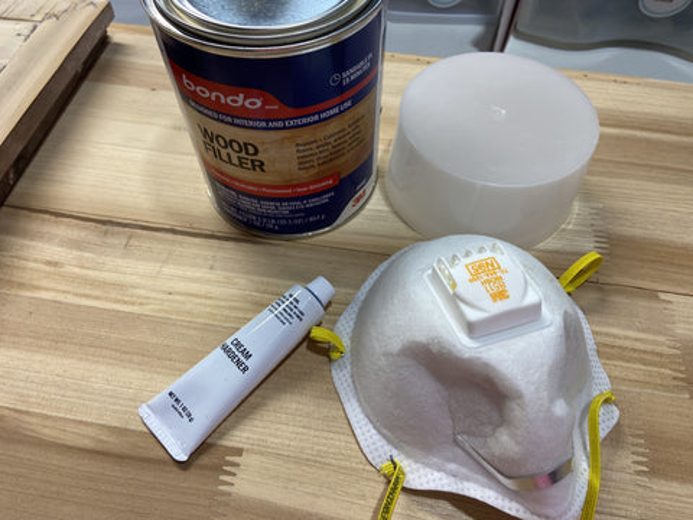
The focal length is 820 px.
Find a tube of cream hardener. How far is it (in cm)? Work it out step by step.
Pixel: (233, 370)
Opposite edges: (158, 438), (328, 282)
Apparent size = sqrt((328 - 158)**2 + (438 - 282)**2) = 231 px
Real size ~ 10.9 cm
Depth = focal length * real size / apparent size = 820 * 10.9 / 231 = 38.7 cm
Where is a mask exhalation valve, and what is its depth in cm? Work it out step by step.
Pixel: (485, 291)
Opposite edges: (433, 267), (540, 317)
Apparent size = sqrt((540 - 433)**2 + (317 - 267)**2) = 118 px
Real size ~ 4.9 cm
Depth = focal length * real size / apparent size = 820 * 4.9 / 118 = 34.1 cm
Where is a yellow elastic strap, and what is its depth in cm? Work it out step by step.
Pixel: (581, 272)
Opposite edges: (563, 286), (599, 254)
Apparent size = sqrt((599 - 563)**2 + (286 - 254)**2) = 48 px
Real size ~ 2.5 cm
Depth = focal length * real size / apparent size = 820 * 2.5 / 48 = 42.7 cm
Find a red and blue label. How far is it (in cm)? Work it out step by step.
Pixel: (285, 129)
Opposite edges: (178, 91), (374, 161)
Apparent size = sqrt((374 - 178)**2 + (161 - 91)**2) = 208 px
Real size ~ 9.8 cm
Depth = focal length * real size / apparent size = 820 * 9.8 / 208 = 38.6 cm
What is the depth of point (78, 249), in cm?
45.0
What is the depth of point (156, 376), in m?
0.402
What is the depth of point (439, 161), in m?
0.407
